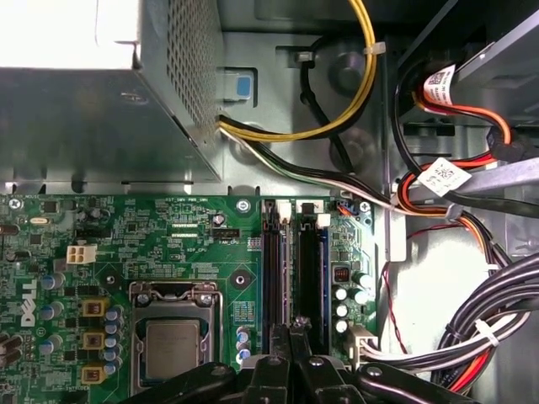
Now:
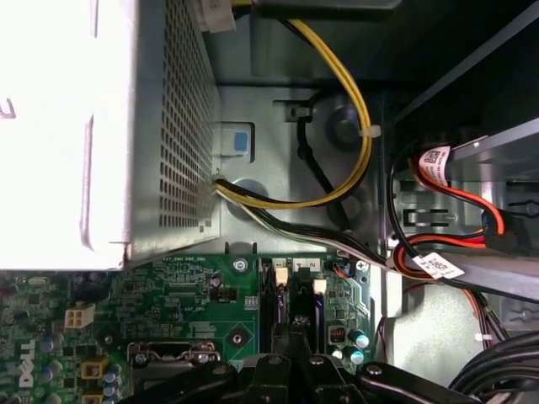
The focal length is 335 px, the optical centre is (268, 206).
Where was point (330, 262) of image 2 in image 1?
[334, 202]
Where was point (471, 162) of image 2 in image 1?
[475, 86]
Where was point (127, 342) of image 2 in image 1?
[129, 282]
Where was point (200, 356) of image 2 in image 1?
[203, 297]
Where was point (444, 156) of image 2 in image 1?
[449, 75]
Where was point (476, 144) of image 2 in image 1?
[482, 56]
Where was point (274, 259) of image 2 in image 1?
[277, 200]
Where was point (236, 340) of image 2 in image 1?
[239, 281]
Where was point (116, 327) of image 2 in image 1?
[118, 268]
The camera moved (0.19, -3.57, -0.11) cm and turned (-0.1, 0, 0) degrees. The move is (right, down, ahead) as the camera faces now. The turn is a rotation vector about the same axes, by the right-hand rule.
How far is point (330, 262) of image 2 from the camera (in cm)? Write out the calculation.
In image 1: (334, 202)
Lens distortion: small
Without the rotation = (334, 202) rotated by (0.1, 0, 0) degrees = (334, 201)
Disparity in y = 201 - 262 = -61 px
Pixels from centre = 201 - 206 = -5 px
Depth = (focal length * move down - pixels from centre * move ahead) / disparity = (335 * (-3.57) - (-5) * (-0.11)) / (-61) = (-1195.95 - 0.55) / (-61) = -1196.5 / (-61) = 19.6 cm
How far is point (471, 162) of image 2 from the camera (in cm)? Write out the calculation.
In image 1: (475, 86)
Lens distortion: small
Without the rotation = (475, 86) rotated by (0.1, 0, 0) degrees = (475, 85)
Disparity in y = 85 - 162 = -77 px
Pixels from centre = 85 - 206 = -121 px
Depth = (focal length * move down - pixels from centre * move ahead) / disparity = (335 * (-3.57) - (-121) * (-0.11)) / (-77) = (-1195.95 - 13.31) / (-77) = -1209.26 / (-77) = 15.7 cm
